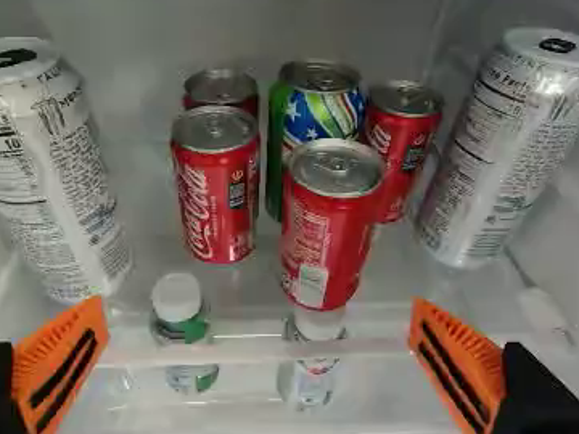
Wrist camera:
Input: Hey, how wide's the foremost red soda can at [327, 230]?
Output: ~5.3 cm.
Input: Work out how far the foremost red soda can at [327, 230] is from the camera's viewpoint.
Output: ~21.0 cm.
Input: Along its longest axis, how long is the foremost red soda can at [327, 230]?
Output: ~11.3 cm.
